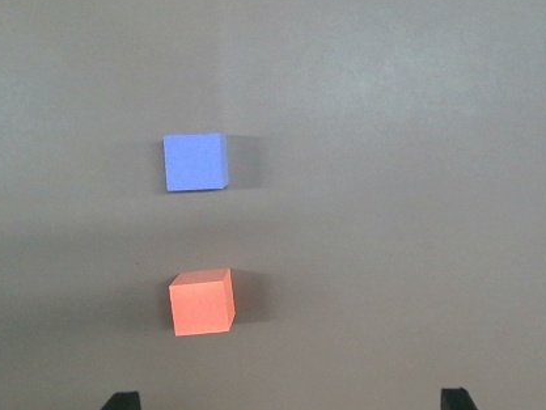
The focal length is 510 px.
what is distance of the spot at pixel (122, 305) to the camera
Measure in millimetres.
657 millimetres
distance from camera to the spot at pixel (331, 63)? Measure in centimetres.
60.4 centimetres
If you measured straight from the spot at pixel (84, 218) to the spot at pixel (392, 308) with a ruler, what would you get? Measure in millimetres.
400 millimetres
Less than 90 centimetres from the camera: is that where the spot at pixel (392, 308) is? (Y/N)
Y
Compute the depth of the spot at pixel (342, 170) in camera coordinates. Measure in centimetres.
62.1 centimetres
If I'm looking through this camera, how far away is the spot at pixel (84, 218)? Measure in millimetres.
644 millimetres
